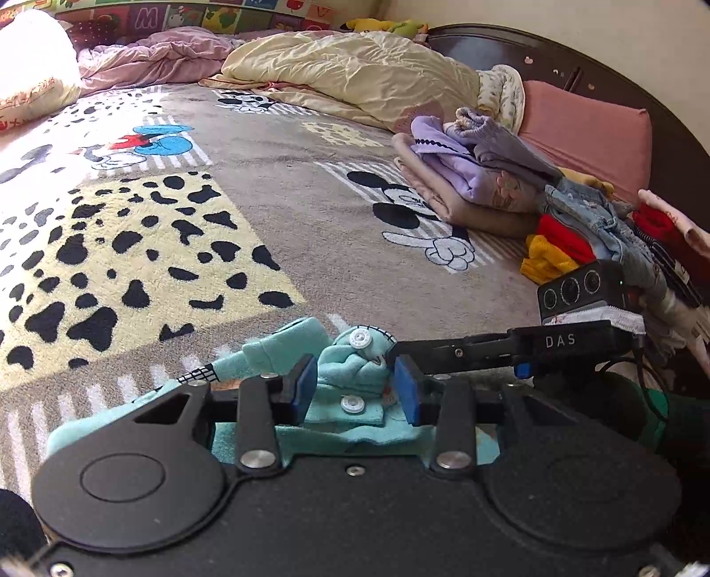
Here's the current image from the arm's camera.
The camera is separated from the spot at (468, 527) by 0.042 meters.
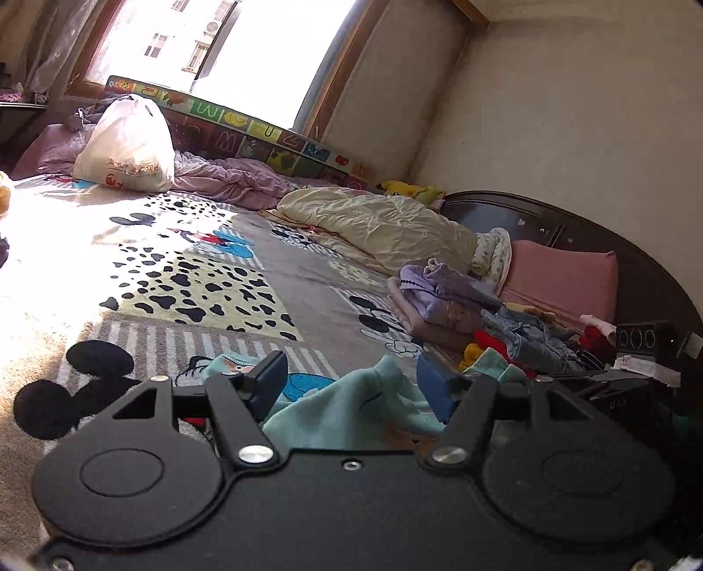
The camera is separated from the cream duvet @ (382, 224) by 1.172 meters.
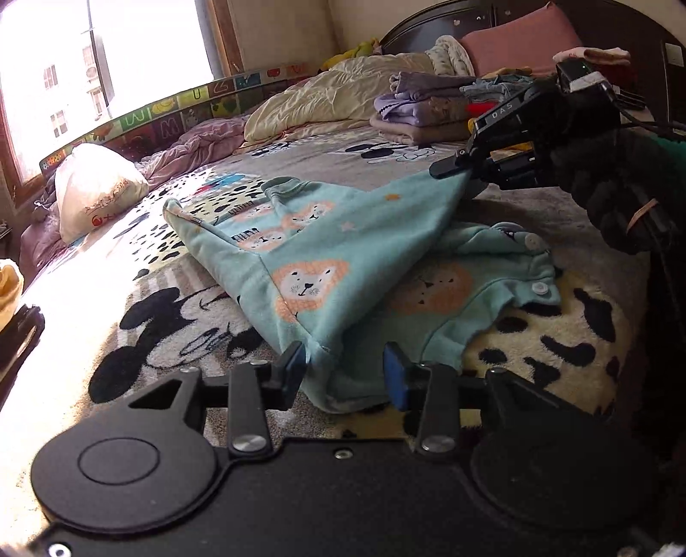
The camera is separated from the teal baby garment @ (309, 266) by 0.222 meters.
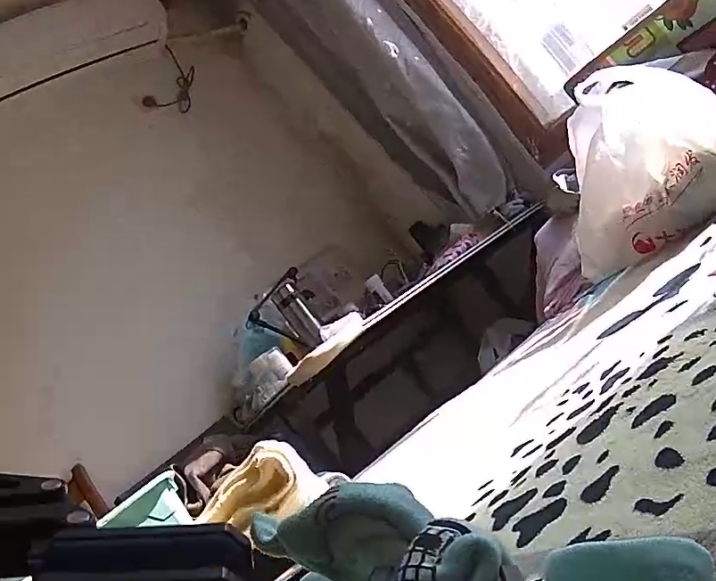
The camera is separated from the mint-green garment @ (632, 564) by 0.173 meters.
